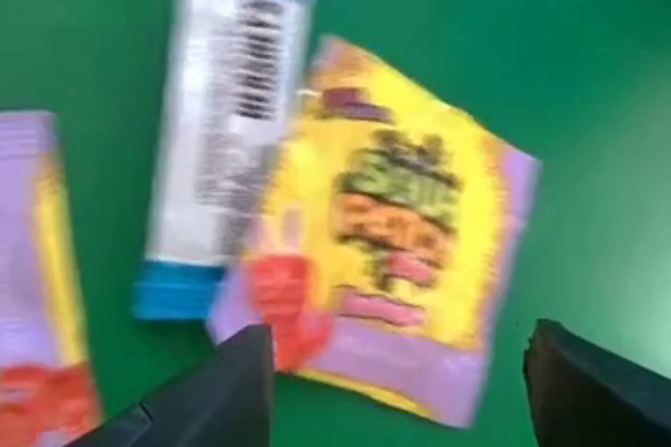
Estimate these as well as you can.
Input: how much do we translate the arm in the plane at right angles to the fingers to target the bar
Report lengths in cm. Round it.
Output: left 4 centimetres / up 3 centimetres
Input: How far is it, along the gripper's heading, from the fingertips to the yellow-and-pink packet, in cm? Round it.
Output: 4 centimetres
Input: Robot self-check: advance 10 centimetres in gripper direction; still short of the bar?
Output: no
